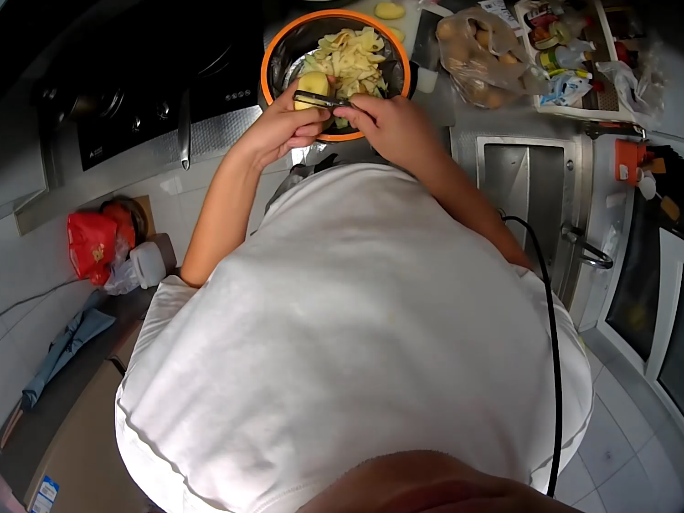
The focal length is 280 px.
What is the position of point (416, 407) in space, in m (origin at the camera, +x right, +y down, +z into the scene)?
(0.051, 0.103, 0.168)

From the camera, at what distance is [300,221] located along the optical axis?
1.037 feet

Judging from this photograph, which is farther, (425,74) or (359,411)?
(425,74)

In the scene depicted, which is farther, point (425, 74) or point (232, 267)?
point (425, 74)

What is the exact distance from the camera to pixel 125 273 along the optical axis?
1.267m

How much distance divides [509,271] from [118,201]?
1786mm

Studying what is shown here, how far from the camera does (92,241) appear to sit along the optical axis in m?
1.000

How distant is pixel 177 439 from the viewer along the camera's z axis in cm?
15.2

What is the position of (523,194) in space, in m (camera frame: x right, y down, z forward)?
(0.720, -0.243, 0.926)

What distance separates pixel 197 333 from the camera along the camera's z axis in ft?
0.707

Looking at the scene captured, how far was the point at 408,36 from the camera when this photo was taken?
546 mm

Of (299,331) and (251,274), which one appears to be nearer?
(299,331)

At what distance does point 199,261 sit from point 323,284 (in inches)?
8.76

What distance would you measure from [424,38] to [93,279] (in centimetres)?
182.7

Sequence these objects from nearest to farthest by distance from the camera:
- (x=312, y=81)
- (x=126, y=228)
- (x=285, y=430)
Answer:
1. (x=285, y=430)
2. (x=312, y=81)
3. (x=126, y=228)

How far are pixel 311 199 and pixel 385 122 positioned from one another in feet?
0.448

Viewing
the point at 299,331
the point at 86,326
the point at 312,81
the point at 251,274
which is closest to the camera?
the point at 299,331

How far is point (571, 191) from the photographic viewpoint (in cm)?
72.8

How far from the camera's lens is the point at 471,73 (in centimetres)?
51.8

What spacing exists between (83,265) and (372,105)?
1540 mm

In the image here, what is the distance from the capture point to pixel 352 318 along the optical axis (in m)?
0.223

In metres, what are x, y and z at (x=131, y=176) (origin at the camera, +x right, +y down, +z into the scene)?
(-1.200, -0.462, 1.227)

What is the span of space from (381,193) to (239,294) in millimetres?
227
